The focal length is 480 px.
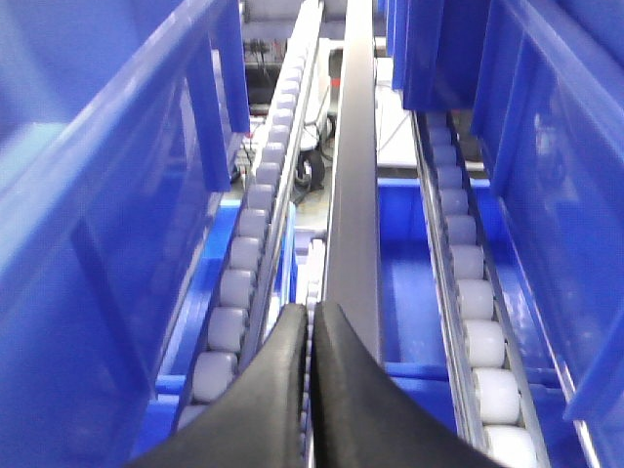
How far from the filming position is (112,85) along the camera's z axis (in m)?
0.217

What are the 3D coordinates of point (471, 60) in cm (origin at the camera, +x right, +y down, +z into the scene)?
(15.5, -17.0, 46.8)

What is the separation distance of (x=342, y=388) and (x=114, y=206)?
178 mm

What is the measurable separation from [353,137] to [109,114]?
0.297 metres

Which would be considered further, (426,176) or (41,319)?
(426,176)

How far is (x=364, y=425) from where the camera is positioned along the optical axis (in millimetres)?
65

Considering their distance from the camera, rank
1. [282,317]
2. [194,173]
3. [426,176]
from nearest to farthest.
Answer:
[282,317]
[194,173]
[426,176]

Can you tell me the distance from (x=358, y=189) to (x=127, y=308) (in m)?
0.219

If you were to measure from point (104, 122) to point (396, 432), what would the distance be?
17.5 centimetres

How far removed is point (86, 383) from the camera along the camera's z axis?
212 mm

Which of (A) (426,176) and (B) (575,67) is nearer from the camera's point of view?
(B) (575,67)

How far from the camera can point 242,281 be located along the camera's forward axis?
1.156ft

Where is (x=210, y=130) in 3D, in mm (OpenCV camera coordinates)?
(-76, -78, 362)

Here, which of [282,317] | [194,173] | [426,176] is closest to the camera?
[282,317]

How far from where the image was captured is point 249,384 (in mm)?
79

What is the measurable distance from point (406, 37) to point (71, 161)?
1.270 feet

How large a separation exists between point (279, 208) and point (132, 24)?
21.9 centimetres

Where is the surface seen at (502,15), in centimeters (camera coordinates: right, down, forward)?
(15.1, -17.4, 38.1)

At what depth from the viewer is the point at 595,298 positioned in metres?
0.245

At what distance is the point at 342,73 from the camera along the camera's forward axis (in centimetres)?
58.1

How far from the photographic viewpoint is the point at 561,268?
0.928 feet

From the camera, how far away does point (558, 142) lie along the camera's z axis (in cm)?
28.5

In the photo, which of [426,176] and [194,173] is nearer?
[194,173]
